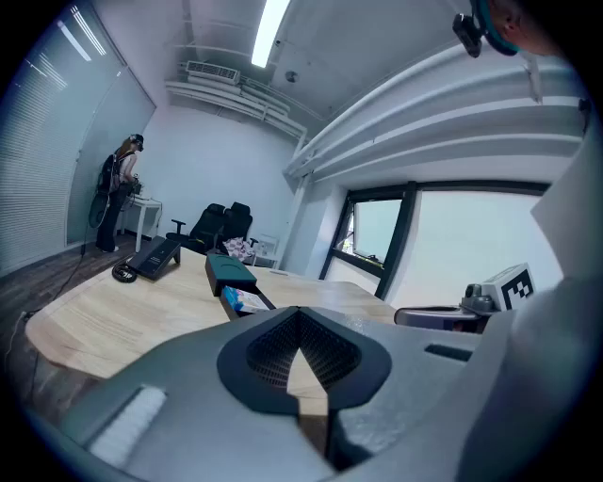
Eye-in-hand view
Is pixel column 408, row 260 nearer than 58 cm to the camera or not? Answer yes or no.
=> No
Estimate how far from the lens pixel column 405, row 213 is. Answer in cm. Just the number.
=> 111
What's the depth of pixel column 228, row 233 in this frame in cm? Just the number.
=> 225
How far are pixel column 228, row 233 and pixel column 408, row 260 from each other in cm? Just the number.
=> 249
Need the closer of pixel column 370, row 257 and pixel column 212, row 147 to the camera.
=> pixel column 370, row 257
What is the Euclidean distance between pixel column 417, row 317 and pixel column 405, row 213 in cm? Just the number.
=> 131
